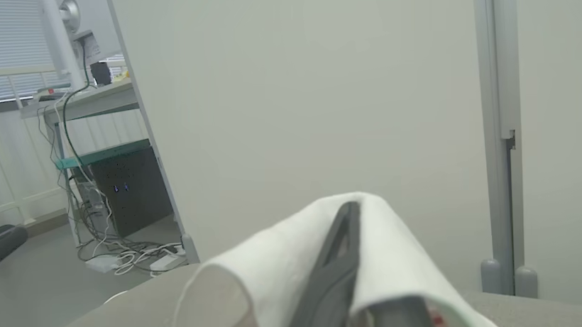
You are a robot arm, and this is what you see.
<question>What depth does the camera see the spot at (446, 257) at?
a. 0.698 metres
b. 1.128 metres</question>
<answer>a. 0.698 metres</answer>
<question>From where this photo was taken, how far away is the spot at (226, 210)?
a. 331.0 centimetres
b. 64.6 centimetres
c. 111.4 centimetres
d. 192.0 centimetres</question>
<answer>c. 111.4 centimetres</answer>
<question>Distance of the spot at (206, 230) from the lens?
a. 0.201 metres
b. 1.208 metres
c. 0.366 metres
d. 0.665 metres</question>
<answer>b. 1.208 metres</answer>
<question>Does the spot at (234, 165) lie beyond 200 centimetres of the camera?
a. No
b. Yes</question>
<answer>a. No</answer>
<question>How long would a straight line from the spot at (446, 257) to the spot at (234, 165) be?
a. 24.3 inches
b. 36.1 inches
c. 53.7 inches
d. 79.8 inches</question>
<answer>a. 24.3 inches</answer>
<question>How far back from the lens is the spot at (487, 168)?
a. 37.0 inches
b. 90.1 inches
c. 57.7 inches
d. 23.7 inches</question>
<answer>d. 23.7 inches</answer>
